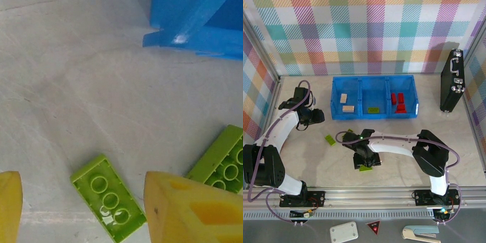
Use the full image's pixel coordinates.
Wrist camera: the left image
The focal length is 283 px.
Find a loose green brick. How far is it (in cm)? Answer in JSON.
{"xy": [109, 198], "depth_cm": 21.0}
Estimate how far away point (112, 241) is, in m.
0.225
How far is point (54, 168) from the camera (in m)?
0.211
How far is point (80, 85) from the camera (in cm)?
21.0
